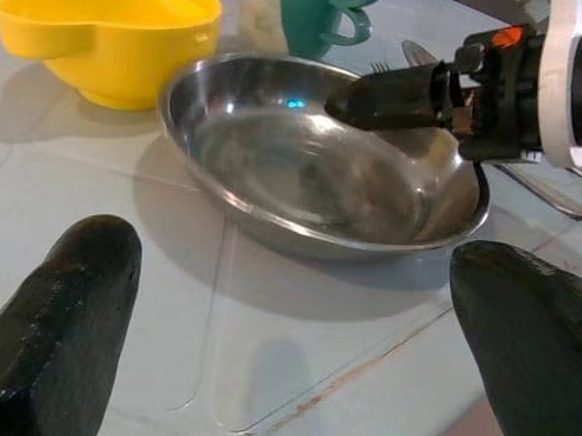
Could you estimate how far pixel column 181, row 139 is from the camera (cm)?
22.3 centimetres
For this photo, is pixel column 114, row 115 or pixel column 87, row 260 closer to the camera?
pixel column 87, row 260
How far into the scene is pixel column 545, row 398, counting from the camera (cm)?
7.2 centimetres
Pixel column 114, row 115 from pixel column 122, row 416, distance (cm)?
17.6 centimetres
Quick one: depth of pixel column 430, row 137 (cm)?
27.9 centimetres
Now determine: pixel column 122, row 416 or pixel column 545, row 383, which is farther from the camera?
pixel column 122, row 416
